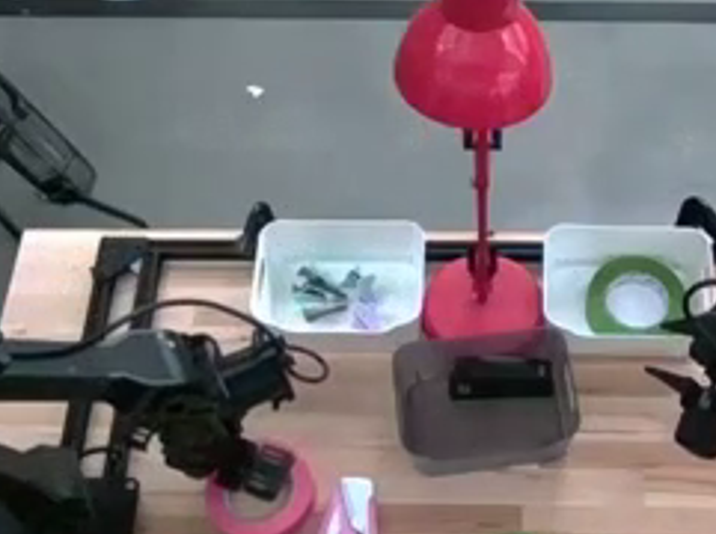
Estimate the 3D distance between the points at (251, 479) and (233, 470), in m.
0.030
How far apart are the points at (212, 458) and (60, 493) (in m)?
0.147
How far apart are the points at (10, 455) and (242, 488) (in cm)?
22.0
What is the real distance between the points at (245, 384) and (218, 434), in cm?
7.5
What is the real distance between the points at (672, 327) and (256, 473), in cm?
45.3
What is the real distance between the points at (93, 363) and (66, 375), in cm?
3.1
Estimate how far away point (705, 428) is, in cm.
89.2
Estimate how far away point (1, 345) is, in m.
0.732
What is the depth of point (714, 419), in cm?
90.1
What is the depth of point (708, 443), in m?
0.903
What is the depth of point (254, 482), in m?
0.973
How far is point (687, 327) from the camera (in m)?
0.958
